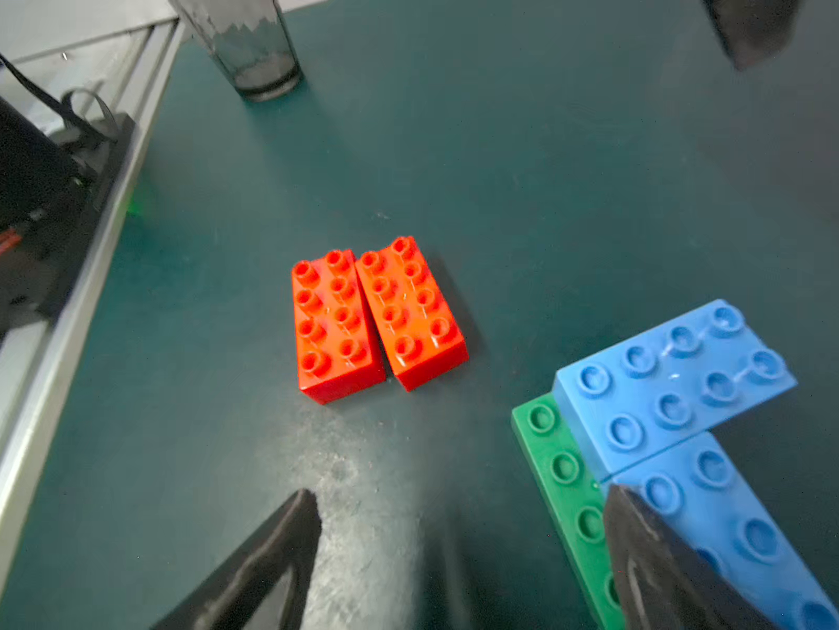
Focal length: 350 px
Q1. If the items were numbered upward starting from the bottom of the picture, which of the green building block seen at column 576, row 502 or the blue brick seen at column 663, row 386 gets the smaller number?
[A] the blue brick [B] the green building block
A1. B

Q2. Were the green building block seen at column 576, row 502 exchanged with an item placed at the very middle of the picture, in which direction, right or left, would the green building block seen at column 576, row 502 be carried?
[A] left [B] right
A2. A

